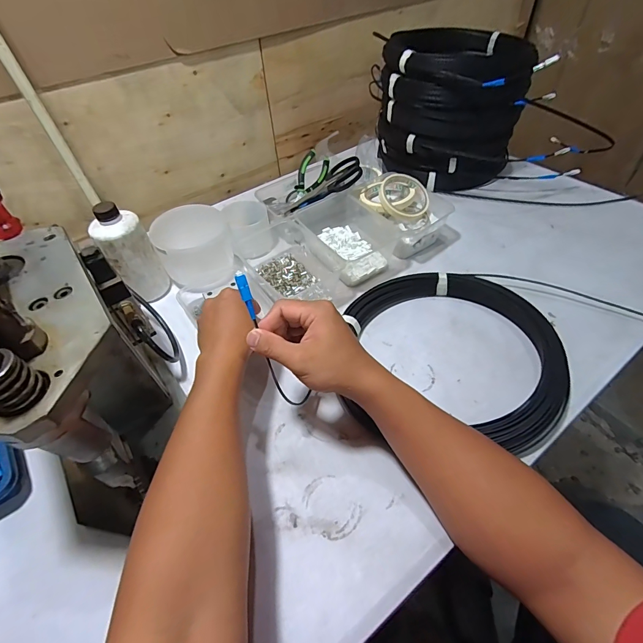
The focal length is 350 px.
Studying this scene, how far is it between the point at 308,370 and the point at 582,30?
54.36 inches

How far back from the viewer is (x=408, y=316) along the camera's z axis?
0.545 meters

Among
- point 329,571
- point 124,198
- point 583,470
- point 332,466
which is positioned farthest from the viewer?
point 583,470

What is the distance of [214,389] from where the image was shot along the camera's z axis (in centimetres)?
35.1

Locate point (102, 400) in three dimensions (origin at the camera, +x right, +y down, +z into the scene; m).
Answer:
(-0.233, 0.084, 0.376)

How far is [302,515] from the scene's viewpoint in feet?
1.238

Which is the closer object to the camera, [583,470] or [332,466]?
[332,466]

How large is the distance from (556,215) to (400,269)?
34.1cm

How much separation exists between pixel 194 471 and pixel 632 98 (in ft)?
4.744

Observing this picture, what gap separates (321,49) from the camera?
84.6 cm

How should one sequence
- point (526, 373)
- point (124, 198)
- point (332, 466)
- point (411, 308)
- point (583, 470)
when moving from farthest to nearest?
point (583, 470) → point (124, 198) → point (411, 308) → point (526, 373) → point (332, 466)

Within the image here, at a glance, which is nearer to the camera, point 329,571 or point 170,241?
point 329,571

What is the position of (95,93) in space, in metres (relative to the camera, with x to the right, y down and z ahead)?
(-0.413, -0.418, 0.648)

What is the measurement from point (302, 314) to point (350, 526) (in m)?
0.225

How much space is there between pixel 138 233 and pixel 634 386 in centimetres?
151.9

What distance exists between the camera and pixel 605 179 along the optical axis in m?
1.175

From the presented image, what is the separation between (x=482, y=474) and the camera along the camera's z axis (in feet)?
1.041

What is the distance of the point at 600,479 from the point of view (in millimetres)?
1010

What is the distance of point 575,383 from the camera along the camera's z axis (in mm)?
439

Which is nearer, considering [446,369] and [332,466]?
[332,466]

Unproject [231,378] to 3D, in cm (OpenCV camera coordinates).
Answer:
(-9.4, 6.0, 36.9)

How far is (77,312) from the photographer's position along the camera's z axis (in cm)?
28.6

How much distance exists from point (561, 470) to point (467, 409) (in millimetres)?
865
